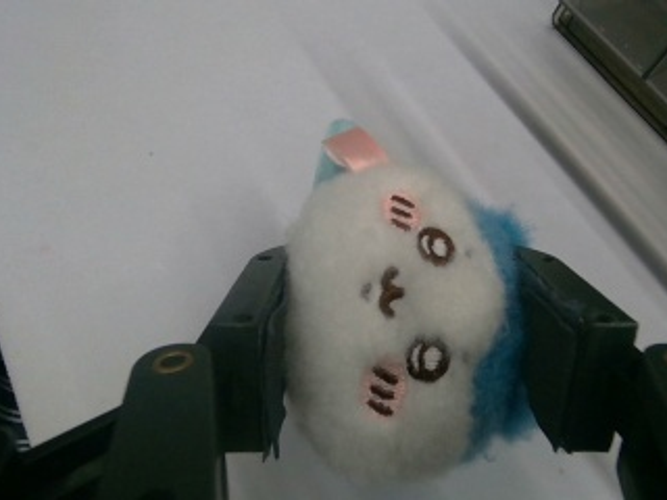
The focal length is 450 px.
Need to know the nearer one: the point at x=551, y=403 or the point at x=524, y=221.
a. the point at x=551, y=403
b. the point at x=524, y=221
a. the point at x=551, y=403
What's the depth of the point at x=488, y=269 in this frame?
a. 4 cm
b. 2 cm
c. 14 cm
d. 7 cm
d. 7 cm
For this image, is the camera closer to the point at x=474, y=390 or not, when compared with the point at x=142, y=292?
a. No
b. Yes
b. Yes
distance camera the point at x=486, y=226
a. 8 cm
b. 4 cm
a. 8 cm
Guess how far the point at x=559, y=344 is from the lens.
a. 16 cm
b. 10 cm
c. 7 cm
c. 7 cm
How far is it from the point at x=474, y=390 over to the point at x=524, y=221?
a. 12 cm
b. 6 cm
a. 12 cm
